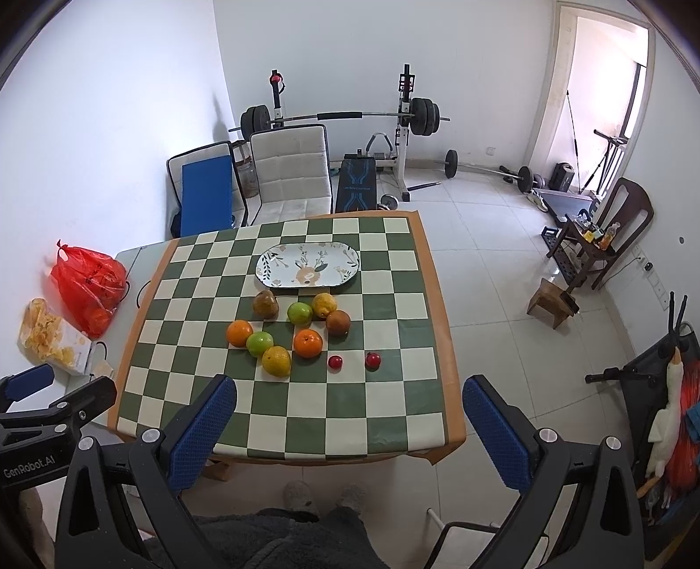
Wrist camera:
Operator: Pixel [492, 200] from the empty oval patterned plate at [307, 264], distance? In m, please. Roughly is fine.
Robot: Around 2.21 metres.
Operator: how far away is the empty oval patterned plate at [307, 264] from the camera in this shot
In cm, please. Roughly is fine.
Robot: Looks like 73 centimetres.
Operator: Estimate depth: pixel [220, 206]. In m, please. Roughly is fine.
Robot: It's roughly 1.23 metres from the lens.
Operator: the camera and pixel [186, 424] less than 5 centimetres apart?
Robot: no
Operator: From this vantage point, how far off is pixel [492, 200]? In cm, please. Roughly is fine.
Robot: Approximately 222 centimetres.
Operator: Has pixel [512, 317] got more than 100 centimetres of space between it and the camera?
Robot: yes
